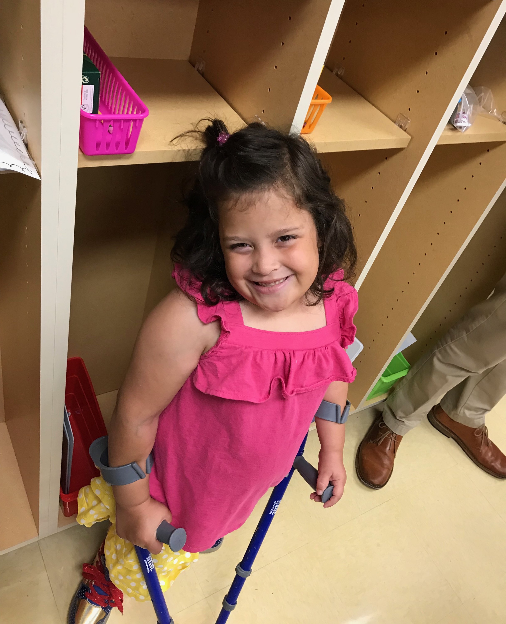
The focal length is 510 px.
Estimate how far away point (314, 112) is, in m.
0.89
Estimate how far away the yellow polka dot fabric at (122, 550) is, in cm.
115.1
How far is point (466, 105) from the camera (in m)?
1.15
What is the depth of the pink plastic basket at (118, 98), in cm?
70.4
